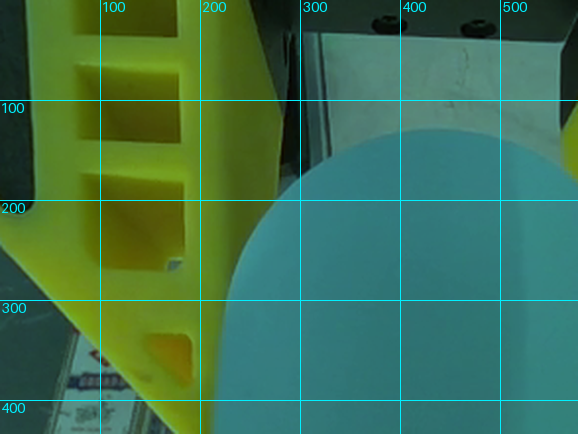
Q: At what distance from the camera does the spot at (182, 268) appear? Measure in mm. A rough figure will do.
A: about 83 millimetres
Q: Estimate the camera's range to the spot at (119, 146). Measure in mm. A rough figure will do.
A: about 83 millimetres
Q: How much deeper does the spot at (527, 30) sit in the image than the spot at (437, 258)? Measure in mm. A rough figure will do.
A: about 63 millimetres
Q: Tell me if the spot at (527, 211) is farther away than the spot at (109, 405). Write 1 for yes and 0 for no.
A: 0
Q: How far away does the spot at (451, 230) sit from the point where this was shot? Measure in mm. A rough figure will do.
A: about 68 millimetres
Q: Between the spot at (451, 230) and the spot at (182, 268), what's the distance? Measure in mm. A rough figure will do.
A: about 30 millimetres
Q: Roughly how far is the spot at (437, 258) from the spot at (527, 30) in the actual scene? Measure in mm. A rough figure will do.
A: about 78 millimetres
